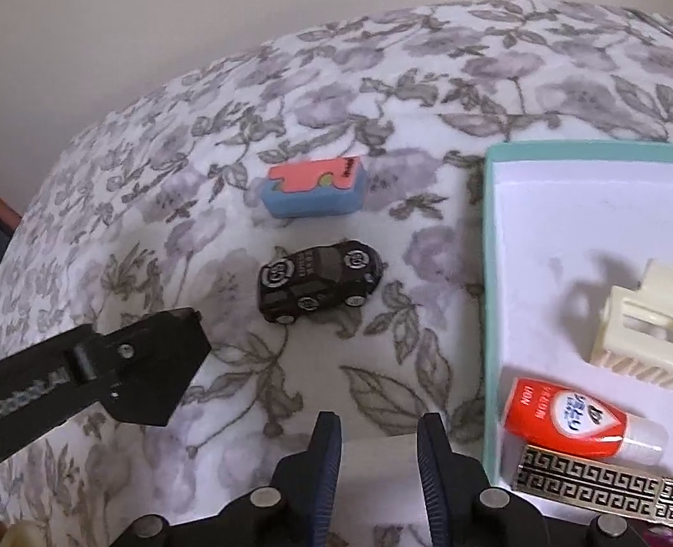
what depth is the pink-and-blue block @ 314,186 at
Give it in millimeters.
251
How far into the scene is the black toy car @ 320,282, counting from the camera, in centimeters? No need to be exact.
21
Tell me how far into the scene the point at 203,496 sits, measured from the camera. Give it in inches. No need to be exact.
8
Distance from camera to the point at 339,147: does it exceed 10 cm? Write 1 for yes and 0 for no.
1
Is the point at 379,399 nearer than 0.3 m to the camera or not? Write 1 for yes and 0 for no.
1
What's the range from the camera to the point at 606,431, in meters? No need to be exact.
0.12
